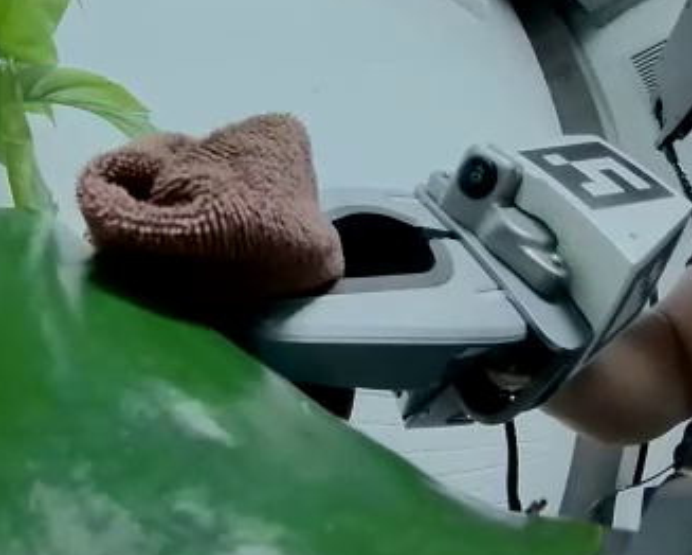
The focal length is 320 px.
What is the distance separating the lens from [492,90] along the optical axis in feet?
3.871

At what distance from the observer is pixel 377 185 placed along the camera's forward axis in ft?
2.450

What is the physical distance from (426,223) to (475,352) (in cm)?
6.2

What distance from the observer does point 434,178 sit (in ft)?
0.535

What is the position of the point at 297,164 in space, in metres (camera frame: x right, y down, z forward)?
(-0.009, -0.024, 0.067)

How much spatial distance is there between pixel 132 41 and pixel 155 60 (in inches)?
2.99

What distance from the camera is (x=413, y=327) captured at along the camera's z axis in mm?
95

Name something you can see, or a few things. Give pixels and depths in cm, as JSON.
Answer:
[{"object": "brown cloth", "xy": [208, 208], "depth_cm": 5.3}]

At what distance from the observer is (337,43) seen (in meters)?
0.787

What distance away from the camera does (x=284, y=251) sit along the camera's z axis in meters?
0.069

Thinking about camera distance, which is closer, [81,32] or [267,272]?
[267,272]

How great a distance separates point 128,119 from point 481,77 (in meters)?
1.308

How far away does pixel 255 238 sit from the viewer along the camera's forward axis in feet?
0.200

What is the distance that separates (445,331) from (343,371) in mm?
32

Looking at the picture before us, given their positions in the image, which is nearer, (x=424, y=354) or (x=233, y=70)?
(x=424, y=354)

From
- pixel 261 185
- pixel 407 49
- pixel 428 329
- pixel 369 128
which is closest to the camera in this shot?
pixel 261 185

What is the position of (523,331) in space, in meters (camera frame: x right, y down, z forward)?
(0.060, 0.017, 0.109)

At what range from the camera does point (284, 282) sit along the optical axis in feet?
0.260
